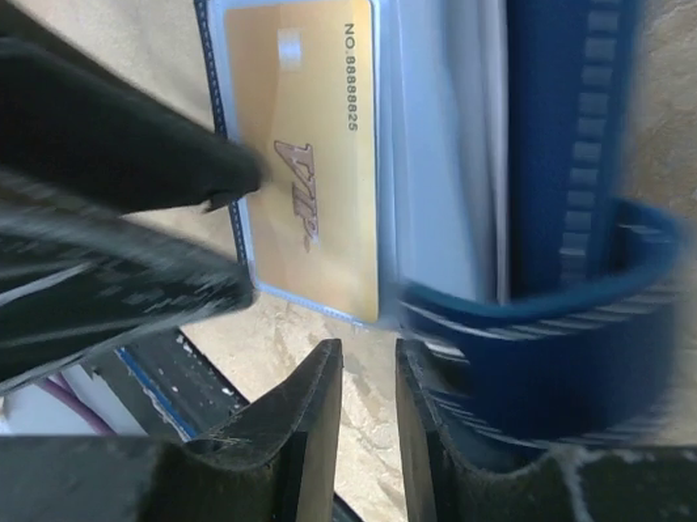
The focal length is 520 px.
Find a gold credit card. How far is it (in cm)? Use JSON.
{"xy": [300, 55], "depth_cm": 13.0}
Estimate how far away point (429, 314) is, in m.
0.12
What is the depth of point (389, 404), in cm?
18.2
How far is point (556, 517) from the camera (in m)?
0.03
